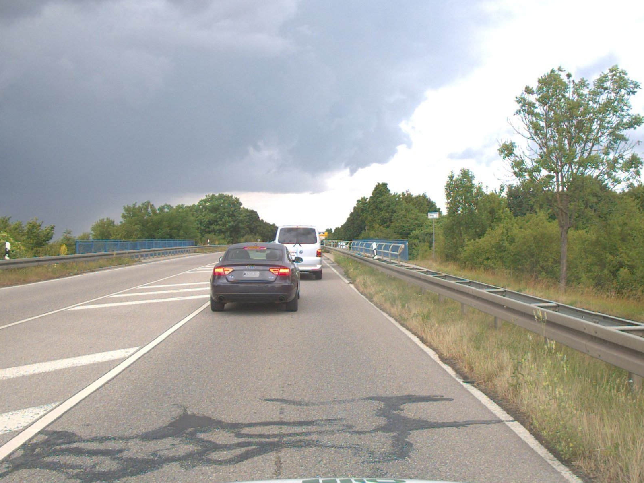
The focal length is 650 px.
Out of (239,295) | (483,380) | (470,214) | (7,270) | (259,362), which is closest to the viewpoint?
(483,380)

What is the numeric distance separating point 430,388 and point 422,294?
8670 mm

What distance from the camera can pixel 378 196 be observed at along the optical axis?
244ft

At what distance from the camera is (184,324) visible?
11.5 m

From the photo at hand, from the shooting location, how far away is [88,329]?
10872 millimetres

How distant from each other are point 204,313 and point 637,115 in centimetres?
1294

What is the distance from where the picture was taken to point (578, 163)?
1806 centimetres

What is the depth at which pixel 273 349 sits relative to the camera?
356 inches

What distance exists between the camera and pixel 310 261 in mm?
23897

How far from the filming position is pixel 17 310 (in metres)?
13.9

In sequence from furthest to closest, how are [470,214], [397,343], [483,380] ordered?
[470,214], [397,343], [483,380]

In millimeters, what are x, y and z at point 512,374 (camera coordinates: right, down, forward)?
(1914, 1272, 6527)

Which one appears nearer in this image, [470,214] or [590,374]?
[590,374]

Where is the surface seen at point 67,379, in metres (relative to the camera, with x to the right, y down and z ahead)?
(-2.77, 1.43, 7.06)

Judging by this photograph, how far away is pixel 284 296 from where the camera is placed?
13.0 meters

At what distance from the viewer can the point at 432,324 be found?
10.4 meters

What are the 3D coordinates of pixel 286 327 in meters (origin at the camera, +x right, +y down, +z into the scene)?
(-0.61, 1.41, 11.26)

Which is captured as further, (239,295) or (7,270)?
(7,270)

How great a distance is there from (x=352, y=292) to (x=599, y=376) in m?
12.6

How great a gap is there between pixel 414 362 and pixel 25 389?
174 inches

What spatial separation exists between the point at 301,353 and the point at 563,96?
43.5 ft

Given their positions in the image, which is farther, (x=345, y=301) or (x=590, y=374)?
(x=345, y=301)

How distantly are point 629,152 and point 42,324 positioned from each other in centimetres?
1649
